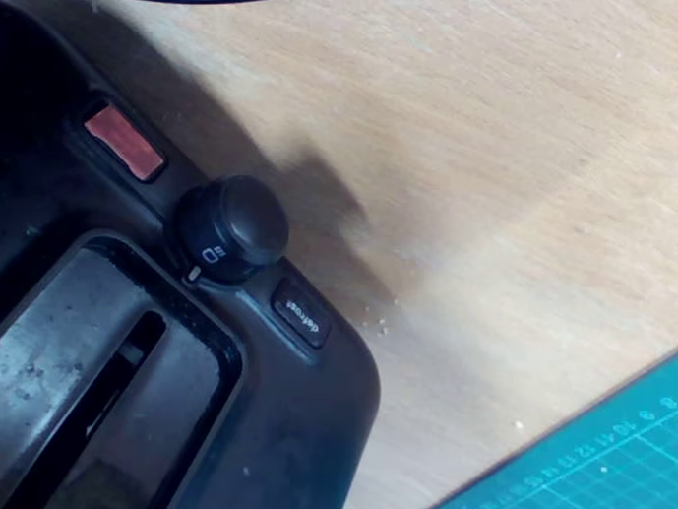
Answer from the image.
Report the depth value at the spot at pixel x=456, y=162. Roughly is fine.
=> 294 mm
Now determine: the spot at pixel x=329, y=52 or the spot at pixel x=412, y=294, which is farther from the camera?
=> the spot at pixel x=412, y=294
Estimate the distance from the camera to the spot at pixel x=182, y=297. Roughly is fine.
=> 262 mm
